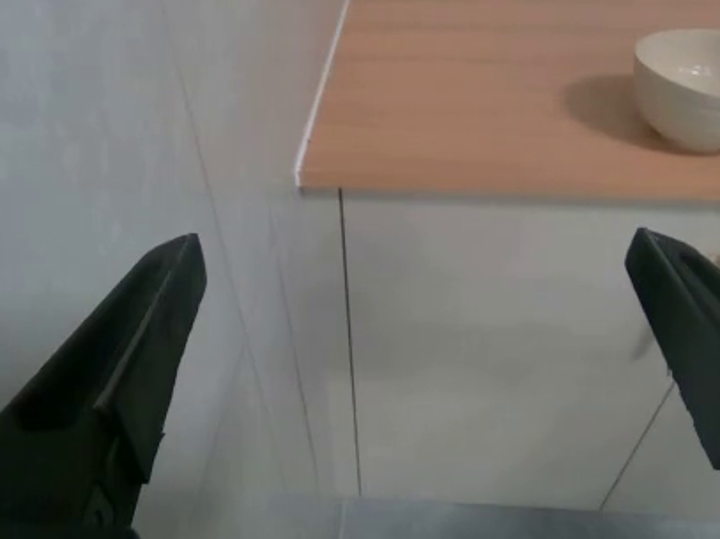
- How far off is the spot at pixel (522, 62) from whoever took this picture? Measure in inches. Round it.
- 25 in.
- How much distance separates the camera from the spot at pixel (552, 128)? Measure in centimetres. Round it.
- 53 cm.
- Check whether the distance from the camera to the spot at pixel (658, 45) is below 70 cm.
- Yes.
